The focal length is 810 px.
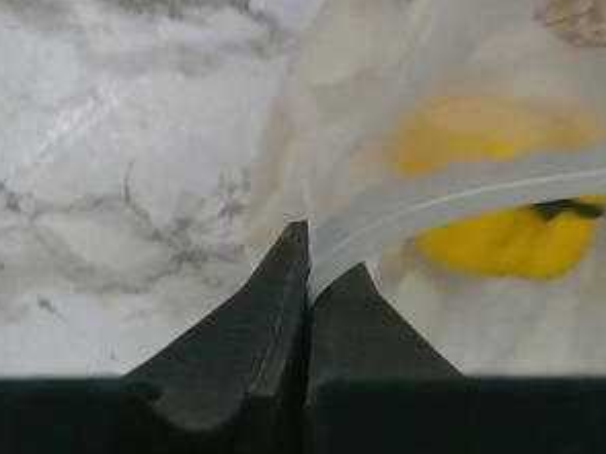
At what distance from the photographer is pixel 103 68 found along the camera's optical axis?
352 mm

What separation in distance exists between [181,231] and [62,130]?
2.65 inches

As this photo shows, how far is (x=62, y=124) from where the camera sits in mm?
353

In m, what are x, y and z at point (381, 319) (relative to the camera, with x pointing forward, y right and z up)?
(0.098, 0.010, -0.011)

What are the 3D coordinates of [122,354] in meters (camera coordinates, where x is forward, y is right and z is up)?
(0.362, -0.078, -0.054)

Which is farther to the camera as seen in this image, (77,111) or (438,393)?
(77,111)

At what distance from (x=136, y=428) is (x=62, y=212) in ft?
1.081

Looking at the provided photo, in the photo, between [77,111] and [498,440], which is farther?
[77,111]

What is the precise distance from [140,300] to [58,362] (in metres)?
0.043

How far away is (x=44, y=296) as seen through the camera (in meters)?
0.357

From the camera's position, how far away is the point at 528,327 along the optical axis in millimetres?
373

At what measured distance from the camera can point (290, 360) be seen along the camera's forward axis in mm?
87

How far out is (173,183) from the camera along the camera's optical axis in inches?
14.11

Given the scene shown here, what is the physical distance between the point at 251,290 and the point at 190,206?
25.3 cm

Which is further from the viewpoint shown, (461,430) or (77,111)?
(77,111)

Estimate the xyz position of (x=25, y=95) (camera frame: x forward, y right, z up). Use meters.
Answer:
(0.351, -0.119, 0.057)

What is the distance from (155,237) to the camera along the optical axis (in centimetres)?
35.9

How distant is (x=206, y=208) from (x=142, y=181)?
1.18 inches

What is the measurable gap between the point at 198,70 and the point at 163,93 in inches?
0.72

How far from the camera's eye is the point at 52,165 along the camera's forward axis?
13.92 inches

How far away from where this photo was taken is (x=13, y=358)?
358 millimetres
